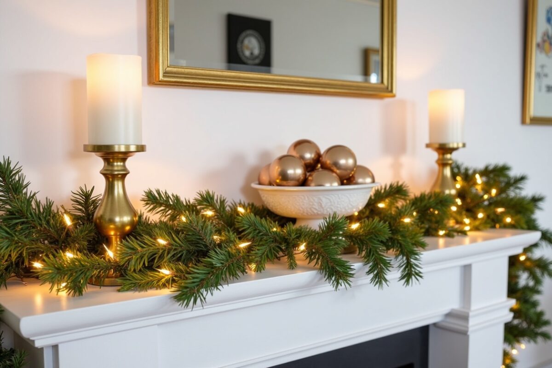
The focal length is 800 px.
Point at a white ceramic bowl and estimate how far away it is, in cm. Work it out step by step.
Position in the image: (314, 201)
Edge pixels: (263, 201), (367, 200)
Size in pixels = √((367 - 263)² + (201 - 200)²) = 104 px
Real size ≈ 19.7 cm
Depth = focal length · real size / size in pixels = 800 · 19.7 / 104 = 151.5 cm
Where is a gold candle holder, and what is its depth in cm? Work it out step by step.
Position in the image: (115, 199)
Edge pixels: (111, 285), (116, 144)
Size in pixels = √((116 - 111)² + (285 - 144)²) = 141 px
Real size ≈ 24.2 cm
Depth = focal length · real size / size in pixels = 800 · 24.2 / 141 = 137.3 cm
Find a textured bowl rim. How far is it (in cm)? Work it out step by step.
Position in the image: (314, 188)
Edge pixels: (252, 187), (380, 184)
Size in pixels = √((380 - 252)² + (187 - 184)²) = 128 px
Real size ≈ 24.9 cm
Depth = focal length · real size / size in pixels = 800 · 24.9 / 128 = 155.6 cm
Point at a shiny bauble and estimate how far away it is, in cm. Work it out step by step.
Position in the image: (287, 171)
Edge pixels: (268, 171), (306, 171)
Size in pixels = 306 - 268 = 38 px
Real size ≈ 7.3 cm
Depth = focal length · real size / size in pixels = 800 · 7.3 / 38 = 153.7 cm
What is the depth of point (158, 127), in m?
1.59
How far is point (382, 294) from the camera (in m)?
1.59
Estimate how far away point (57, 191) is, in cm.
148.9
